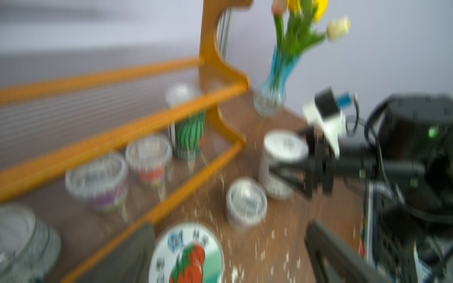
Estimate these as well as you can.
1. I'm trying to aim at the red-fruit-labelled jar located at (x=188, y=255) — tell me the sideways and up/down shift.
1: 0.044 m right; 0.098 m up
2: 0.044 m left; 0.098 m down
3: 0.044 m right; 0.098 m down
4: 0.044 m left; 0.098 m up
2: 0.044 m left; 0.098 m down
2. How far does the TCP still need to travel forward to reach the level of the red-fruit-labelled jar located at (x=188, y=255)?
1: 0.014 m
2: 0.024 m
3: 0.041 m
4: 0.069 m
3: 0.041 m
